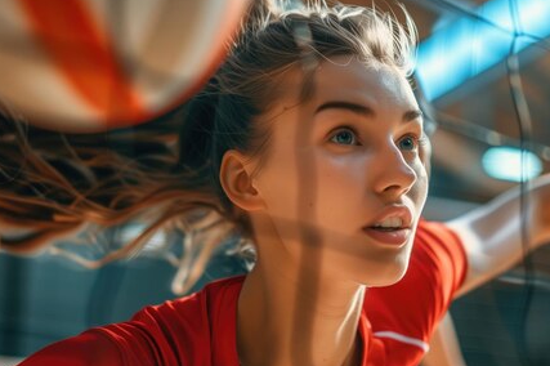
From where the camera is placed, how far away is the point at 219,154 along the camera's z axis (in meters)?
0.91

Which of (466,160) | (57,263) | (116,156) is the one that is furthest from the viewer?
(466,160)

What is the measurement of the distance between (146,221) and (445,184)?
9.74 ft

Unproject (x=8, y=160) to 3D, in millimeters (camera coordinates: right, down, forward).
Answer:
(-298, -25, 1033)

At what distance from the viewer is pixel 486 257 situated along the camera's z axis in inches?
44.7

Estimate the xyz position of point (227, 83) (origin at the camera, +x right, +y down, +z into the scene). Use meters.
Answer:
(-0.05, -0.10, 0.90)

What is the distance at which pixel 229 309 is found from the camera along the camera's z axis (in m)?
0.87

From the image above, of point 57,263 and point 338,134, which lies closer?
point 338,134

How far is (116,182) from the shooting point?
3.49 feet

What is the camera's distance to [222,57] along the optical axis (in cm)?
93

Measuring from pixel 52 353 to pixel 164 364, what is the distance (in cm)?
11

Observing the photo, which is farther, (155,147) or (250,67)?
(155,147)

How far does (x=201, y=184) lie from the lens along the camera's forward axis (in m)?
0.99

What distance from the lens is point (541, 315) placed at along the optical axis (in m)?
4.14

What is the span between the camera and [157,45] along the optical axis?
0.92 metres

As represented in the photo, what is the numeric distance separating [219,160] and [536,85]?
12.6 feet

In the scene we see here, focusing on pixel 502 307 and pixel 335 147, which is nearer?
pixel 335 147

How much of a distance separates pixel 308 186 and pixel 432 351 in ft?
1.69

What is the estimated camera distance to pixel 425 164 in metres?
0.91

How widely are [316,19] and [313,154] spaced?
0.15m

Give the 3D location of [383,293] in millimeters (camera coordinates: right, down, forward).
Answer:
(125, 127, 1050)

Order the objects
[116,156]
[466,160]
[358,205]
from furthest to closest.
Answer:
1. [466,160]
2. [116,156]
3. [358,205]

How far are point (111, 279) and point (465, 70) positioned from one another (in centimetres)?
199
